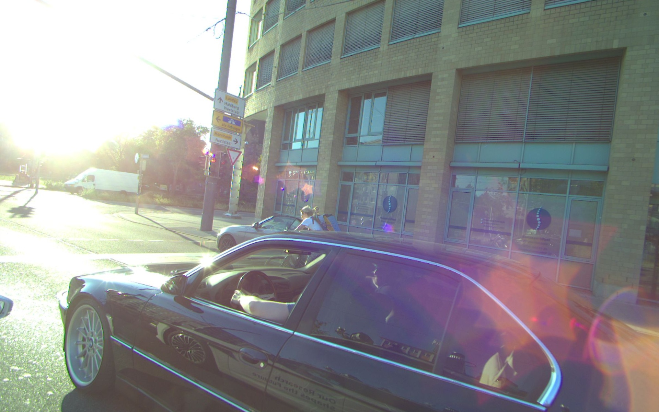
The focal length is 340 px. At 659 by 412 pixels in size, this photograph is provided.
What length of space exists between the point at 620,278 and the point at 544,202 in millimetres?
2862

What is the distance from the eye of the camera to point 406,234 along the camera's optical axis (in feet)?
45.0

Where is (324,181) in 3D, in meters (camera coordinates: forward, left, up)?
(15.95, 0.31, 1.53)

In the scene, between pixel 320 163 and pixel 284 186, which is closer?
pixel 320 163

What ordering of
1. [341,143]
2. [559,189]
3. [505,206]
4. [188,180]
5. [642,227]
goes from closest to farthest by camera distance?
[642,227]
[505,206]
[559,189]
[341,143]
[188,180]

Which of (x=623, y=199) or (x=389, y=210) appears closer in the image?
(x=623, y=199)

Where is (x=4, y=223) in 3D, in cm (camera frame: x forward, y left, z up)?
(1006, 969, -23)

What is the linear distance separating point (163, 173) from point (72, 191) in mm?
34122

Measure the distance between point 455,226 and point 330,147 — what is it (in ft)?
21.7

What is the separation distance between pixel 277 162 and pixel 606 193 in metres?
15.4

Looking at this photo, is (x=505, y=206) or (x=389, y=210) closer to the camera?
(x=505, y=206)

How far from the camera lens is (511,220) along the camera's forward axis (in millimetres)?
11485

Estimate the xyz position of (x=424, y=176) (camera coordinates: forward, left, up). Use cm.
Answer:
(1259, -346, 138)

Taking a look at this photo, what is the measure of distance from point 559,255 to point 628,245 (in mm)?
1787

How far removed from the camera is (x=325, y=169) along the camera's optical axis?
1595 cm

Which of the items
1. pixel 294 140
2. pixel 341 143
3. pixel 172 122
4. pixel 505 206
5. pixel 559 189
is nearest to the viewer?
pixel 505 206

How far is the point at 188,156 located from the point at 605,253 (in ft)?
174

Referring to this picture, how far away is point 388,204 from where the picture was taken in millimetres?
14363

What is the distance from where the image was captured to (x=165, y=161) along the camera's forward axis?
61.3m

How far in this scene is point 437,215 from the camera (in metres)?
12.2

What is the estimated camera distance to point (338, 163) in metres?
16.0

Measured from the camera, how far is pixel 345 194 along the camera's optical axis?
16.0 m

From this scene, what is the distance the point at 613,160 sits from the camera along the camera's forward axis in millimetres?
9541
